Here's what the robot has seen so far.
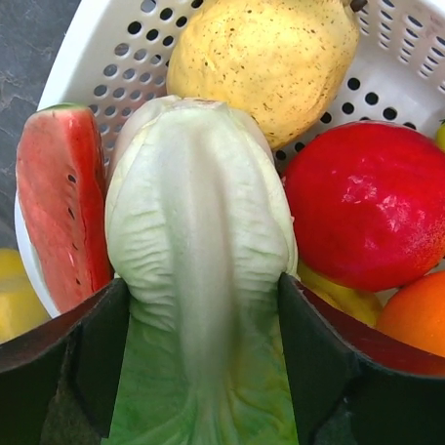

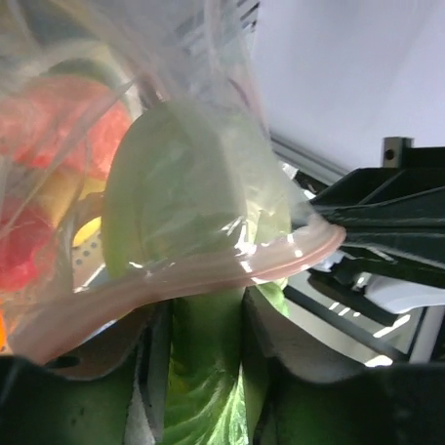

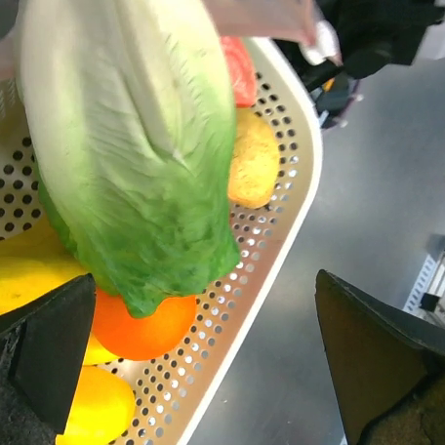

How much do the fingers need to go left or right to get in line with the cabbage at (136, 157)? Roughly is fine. 0.03 m to the left, more or less.
